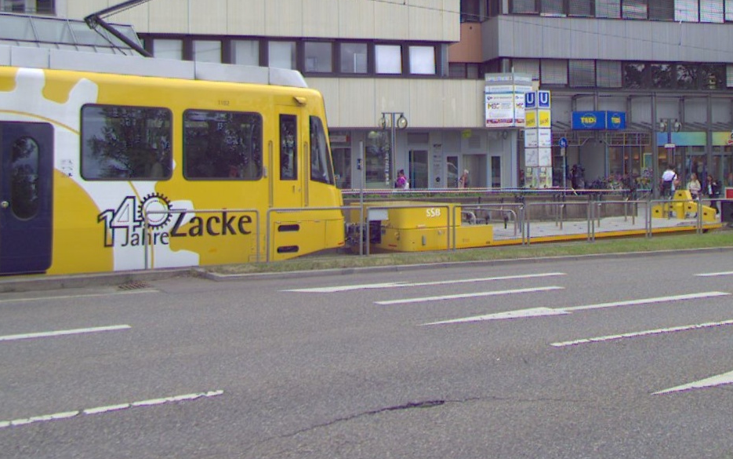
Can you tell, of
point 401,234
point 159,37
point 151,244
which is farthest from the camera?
point 159,37

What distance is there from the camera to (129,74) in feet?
41.3

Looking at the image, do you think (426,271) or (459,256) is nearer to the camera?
(426,271)

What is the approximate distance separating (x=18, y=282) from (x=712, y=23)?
4232 cm

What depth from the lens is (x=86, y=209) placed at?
12233 mm

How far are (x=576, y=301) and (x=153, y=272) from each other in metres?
6.45

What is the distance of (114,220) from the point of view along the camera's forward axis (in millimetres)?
12600

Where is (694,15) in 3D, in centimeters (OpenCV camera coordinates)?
(1857, -1162, 4287)

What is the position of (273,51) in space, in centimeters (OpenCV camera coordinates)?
(-409, -757, 3366)

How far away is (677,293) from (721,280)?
1642mm

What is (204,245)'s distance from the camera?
1357 centimetres

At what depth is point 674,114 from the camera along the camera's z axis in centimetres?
4300

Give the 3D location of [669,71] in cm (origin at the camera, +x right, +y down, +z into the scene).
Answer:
(1729, -861, 4335)

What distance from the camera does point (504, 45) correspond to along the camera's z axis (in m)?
40.3

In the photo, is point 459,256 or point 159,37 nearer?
point 459,256

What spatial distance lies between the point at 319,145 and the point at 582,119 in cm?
2656

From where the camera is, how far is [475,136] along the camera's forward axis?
125 feet

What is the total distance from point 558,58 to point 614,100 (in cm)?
388

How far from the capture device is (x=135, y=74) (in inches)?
497

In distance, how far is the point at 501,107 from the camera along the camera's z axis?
34.9 meters

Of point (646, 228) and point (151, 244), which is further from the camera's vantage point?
point (646, 228)

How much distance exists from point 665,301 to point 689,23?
3884 centimetres

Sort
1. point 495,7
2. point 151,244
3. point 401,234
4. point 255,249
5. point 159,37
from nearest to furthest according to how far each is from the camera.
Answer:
point 151,244 < point 255,249 < point 401,234 < point 159,37 < point 495,7
